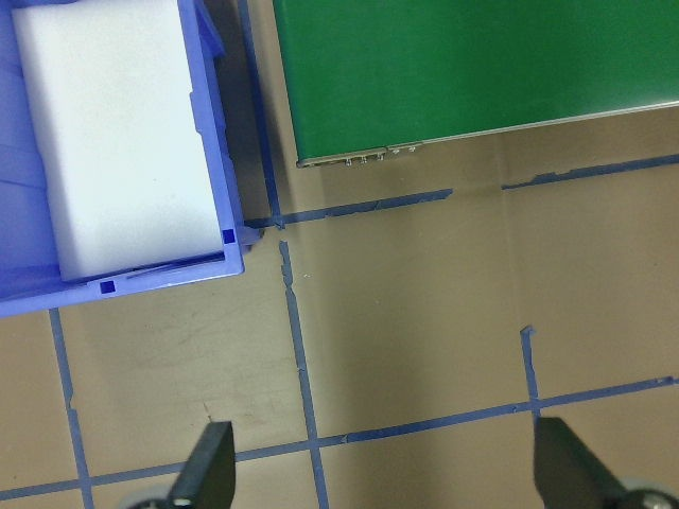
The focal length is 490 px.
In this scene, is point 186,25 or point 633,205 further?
point 633,205

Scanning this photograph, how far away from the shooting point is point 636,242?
0.52 m

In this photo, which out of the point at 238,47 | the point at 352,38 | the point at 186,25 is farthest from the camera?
the point at 238,47

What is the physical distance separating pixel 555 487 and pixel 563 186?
44.1 centimetres

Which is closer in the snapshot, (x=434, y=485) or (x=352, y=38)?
(x=352, y=38)

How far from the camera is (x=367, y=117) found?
42.9 cm

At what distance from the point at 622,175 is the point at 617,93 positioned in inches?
4.22

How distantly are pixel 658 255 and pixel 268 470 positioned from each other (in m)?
0.47

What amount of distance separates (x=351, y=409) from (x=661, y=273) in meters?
0.36

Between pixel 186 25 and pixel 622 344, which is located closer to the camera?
pixel 186 25

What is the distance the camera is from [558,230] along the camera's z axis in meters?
0.51

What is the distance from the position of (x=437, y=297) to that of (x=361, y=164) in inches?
6.23

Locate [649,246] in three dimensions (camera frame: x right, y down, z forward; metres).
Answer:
(0.322, -0.009, 0.516)

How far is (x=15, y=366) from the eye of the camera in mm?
497

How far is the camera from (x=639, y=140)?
0.51 m

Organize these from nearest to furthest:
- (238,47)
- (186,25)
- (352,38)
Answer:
1. (186,25)
2. (352,38)
3. (238,47)

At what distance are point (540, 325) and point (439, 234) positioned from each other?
14.3cm

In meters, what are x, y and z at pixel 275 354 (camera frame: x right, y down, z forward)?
(-0.071, 0.103, 0.507)

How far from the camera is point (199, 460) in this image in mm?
119

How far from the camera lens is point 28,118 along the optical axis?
1.489 feet

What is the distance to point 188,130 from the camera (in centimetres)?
46.7

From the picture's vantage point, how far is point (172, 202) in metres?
0.47

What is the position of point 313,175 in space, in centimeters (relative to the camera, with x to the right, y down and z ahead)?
(-3.1, -8.1, 50.0)
